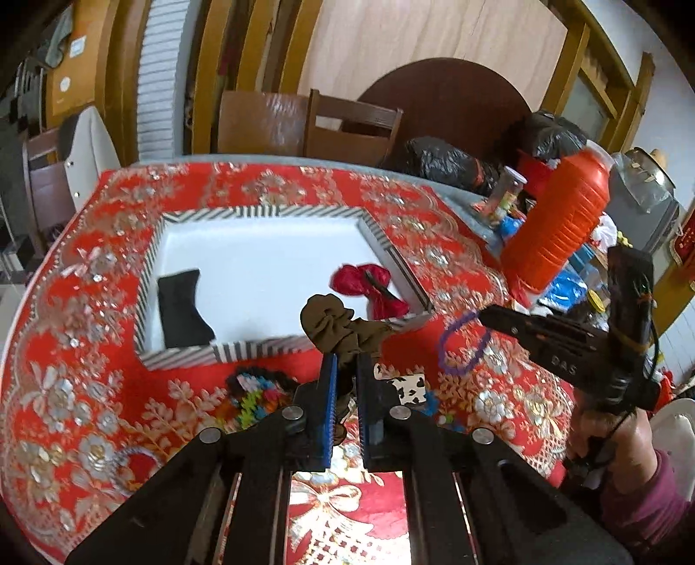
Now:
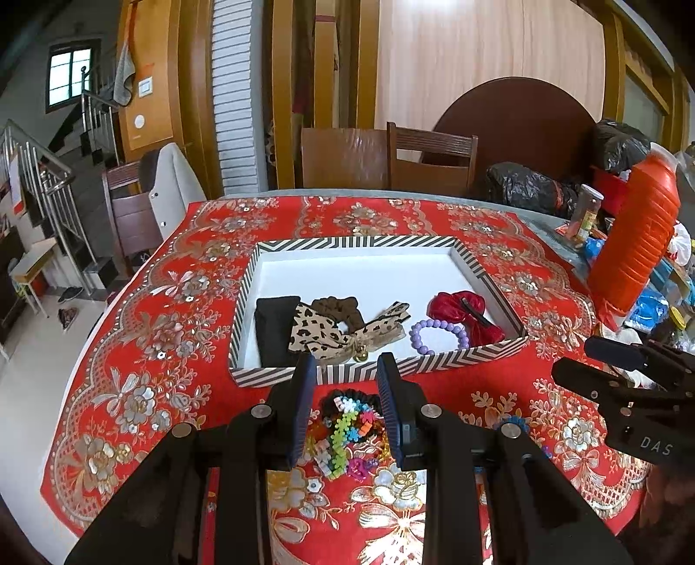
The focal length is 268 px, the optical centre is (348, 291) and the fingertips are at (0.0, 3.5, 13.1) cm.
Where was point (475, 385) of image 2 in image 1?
[379, 358]
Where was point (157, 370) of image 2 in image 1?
[72, 359]
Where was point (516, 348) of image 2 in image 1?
[422, 322]
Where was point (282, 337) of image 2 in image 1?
[184, 316]
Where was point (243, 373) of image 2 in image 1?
[150, 355]
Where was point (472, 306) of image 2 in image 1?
[377, 279]
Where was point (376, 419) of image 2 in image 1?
[281, 395]
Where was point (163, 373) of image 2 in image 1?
[77, 362]
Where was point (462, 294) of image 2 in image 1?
[367, 267]
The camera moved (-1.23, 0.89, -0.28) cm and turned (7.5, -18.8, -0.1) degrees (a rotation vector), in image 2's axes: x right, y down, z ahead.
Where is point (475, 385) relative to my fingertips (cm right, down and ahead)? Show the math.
Same point in image 1: (379, 358)
Lens distortion: too large to triangulate
Depth by eye ~ 25.4 cm
Right of the camera ~ 13.9 cm
Down from the camera ~ 10.1 cm
From the fingertips = (right, down, depth) - fingertips = (13.9, 10.1, 25.4) - (0.0, 3.5, 13.1) = (13.9, 6.6, 12.3) cm
Between the fingers? no
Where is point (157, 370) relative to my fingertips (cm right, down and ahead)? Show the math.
Same point in image 1: (72, 359)
Lens distortion: too large to triangulate
Depth by eye ~ 24.7 cm
Right of the camera ~ -22.5 cm
Down from the camera ~ 9.3 cm
From the fingertips = (right, down, depth) - fingertips = (-22.5, 9.3, 24.7) - (0.0, 3.5, 13.1) = (-22.5, 5.8, 11.6) cm
Between the fingers? no
